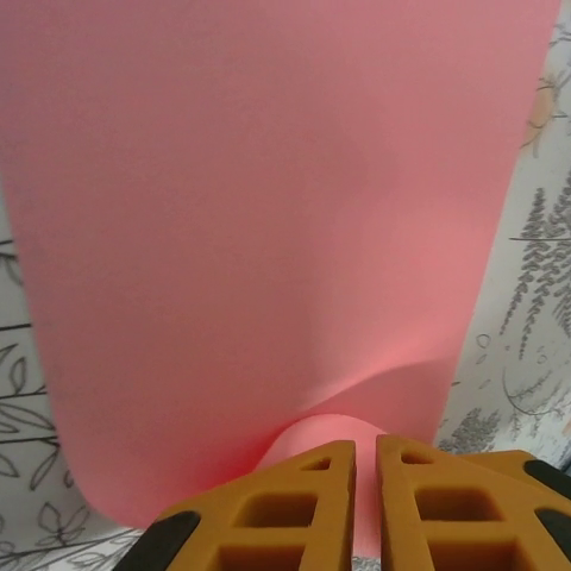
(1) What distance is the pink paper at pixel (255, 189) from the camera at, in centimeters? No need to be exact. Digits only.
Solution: 7
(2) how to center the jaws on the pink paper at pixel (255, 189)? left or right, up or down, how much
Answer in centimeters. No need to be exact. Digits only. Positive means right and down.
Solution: -2, -5
